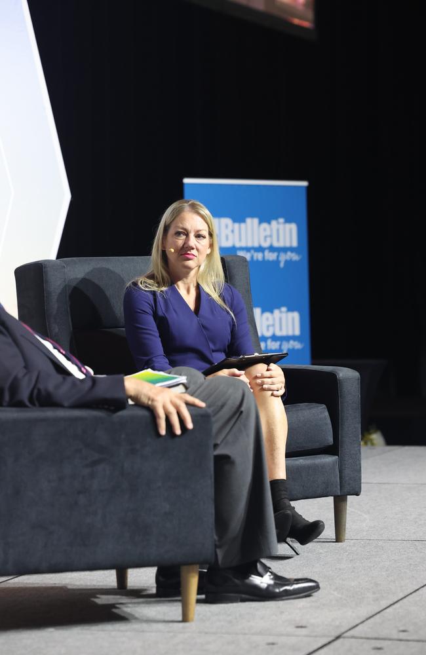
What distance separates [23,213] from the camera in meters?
9.38

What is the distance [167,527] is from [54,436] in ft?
1.11

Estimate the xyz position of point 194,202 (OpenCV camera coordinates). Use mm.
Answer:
(-60, -406, 6813)

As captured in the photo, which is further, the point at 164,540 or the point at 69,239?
the point at 69,239

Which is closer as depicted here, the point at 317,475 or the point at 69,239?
the point at 317,475

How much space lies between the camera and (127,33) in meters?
12.3

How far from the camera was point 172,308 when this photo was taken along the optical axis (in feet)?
22.0

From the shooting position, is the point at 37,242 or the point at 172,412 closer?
the point at 172,412

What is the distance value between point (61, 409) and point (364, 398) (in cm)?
875

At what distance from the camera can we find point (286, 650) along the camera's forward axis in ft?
13.9

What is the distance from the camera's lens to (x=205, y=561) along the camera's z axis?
15.0ft

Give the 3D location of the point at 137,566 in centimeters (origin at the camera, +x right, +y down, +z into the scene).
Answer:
(-16, 51, 450)

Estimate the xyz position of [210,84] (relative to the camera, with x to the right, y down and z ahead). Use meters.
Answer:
(-0.02, -1.67, 14.49)

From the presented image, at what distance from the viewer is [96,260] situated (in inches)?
285

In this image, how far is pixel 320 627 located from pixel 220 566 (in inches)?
14.3

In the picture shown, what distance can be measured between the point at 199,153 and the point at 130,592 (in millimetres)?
8898

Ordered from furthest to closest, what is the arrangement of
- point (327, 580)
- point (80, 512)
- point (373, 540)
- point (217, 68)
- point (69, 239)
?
point (217, 68) > point (69, 239) > point (373, 540) > point (327, 580) > point (80, 512)

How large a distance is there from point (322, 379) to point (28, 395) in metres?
2.45

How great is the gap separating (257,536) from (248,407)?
0.96ft

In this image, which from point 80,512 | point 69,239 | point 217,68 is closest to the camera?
point 80,512

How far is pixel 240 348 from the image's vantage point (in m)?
6.94

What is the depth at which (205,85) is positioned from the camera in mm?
14343

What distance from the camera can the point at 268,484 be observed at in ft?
15.9
